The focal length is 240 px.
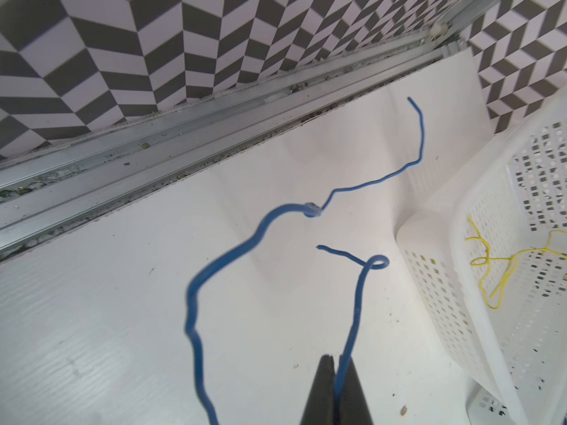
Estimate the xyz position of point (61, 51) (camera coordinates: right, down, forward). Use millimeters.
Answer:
(-109, -75, 152)

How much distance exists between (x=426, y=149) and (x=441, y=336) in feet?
0.825

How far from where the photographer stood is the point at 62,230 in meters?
0.207

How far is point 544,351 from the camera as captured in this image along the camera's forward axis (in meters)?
0.236

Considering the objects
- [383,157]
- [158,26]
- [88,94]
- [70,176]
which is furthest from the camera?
[383,157]

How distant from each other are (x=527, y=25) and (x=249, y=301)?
0.524 meters

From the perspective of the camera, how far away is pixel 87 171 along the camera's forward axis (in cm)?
21.7

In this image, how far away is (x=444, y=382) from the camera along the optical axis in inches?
11.48

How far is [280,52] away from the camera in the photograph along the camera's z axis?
0.245 meters

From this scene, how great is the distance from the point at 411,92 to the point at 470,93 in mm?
153

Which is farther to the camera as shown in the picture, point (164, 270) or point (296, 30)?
point (296, 30)

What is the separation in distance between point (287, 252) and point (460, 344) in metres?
0.228

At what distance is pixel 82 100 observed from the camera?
191mm

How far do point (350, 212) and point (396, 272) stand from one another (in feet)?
0.315

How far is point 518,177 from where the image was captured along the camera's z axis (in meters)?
0.360

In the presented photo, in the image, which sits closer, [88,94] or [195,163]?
[88,94]

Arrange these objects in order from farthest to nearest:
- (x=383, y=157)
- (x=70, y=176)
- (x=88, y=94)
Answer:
(x=383, y=157)
(x=70, y=176)
(x=88, y=94)

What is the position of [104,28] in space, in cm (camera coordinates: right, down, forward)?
(-8.9, -8.7, 15.0)

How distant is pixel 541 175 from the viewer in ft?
1.096

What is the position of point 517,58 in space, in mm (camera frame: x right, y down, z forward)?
(369, -232, 330)

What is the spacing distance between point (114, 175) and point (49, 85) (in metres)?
0.065

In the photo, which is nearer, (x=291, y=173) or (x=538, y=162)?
(x=291, y=173)

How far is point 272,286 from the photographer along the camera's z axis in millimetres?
219
